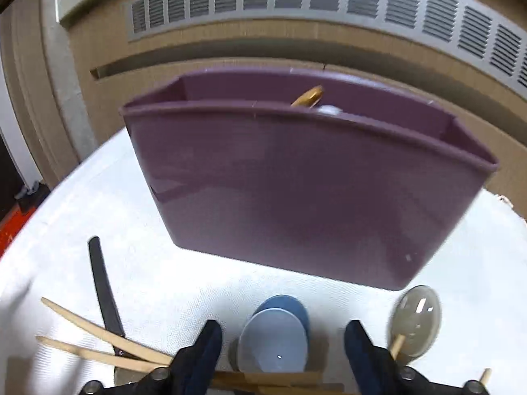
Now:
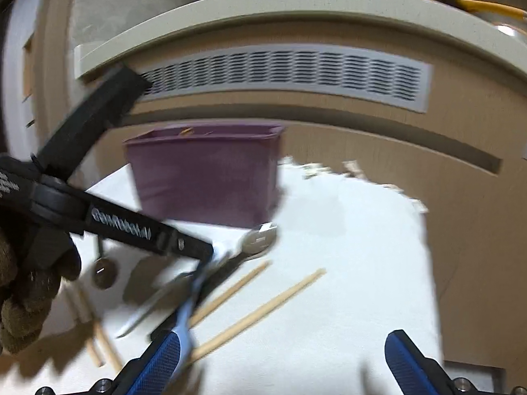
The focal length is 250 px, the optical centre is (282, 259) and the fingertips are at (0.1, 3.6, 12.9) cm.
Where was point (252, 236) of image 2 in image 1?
[409, 320]
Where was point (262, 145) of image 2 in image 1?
[475, 176]
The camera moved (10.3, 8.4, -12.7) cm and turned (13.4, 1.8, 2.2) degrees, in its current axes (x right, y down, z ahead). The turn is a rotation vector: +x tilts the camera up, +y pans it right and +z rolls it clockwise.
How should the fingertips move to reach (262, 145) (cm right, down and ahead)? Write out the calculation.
Same point in image 1: (475, 176)
Lens distortion: too large to triangulate
Estimated depth ≈ 21.2 cm
Right of the camera ≈ -1.9 cm
Down from the camera ≈ -10.5 cm
Offset = (right, down, depth) - fingertips = (-1.9, -10.5, 21.2) - (0.1, 3.6, 12.9) = (-2.0, -14.1, 8.3) cm
Is that point where the fingertips would close? no
